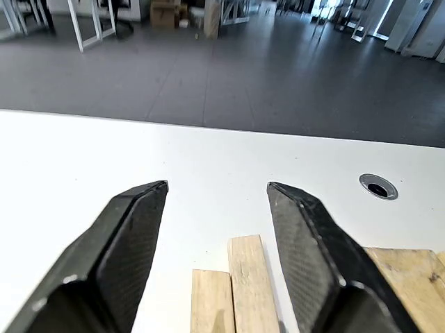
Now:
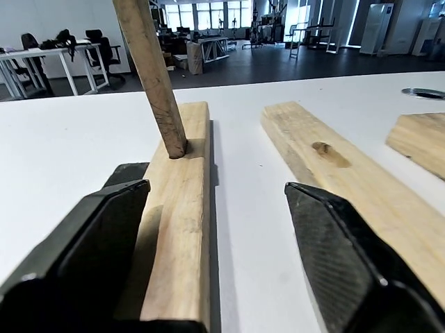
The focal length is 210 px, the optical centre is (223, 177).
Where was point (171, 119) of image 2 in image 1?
hidden
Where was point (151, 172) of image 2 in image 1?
hidden
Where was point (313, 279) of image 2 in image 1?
on the gripper
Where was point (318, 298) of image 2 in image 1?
on the gripper
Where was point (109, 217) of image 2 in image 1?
on the gripper
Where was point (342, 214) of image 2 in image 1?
on the gripper
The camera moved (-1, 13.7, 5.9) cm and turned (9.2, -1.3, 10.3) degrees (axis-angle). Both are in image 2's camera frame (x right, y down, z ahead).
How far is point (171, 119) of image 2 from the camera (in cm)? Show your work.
Match in image 1: hidden, so can't triangulate
Depth by eye ≈ 12.3 cm
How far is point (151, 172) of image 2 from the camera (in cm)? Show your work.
Match in image 1: hidden, so can't triangulate
Depth by eye ≈ 12.9 cm
